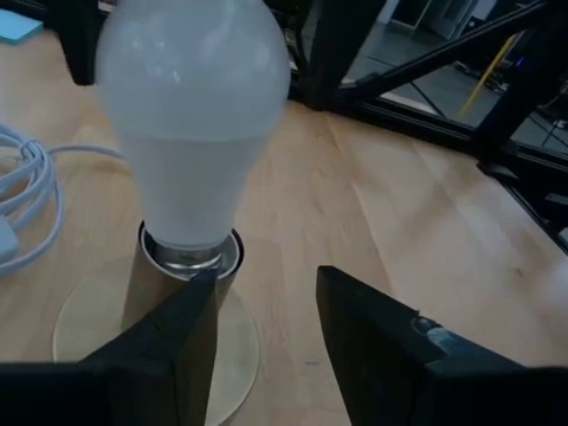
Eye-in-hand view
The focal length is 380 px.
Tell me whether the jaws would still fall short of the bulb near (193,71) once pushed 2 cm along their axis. Nope.
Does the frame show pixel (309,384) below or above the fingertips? Pixel (309,384) appears below the fingertips in the frame.
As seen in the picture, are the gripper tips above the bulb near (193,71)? Nope.
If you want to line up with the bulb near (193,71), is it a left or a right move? Hmm, left.
